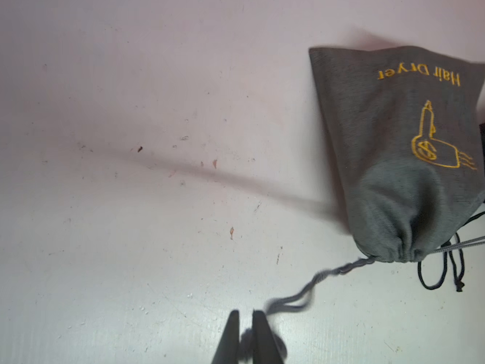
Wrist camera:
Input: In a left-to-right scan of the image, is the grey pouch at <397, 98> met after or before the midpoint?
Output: after
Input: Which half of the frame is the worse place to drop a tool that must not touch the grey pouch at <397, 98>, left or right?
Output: right
